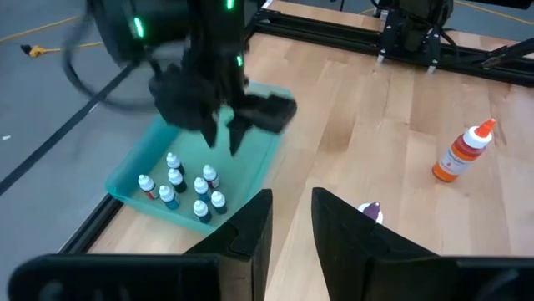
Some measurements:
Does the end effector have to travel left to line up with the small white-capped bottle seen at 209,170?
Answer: yes
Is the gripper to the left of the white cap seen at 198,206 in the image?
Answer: no
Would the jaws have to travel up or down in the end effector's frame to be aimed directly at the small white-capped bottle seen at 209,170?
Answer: down
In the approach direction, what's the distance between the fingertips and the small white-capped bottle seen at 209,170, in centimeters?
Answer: 25.6
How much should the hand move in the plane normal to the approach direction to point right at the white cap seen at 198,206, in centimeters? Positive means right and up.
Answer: [-10.2, -12.8]
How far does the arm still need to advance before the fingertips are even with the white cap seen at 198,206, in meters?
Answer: 0.207
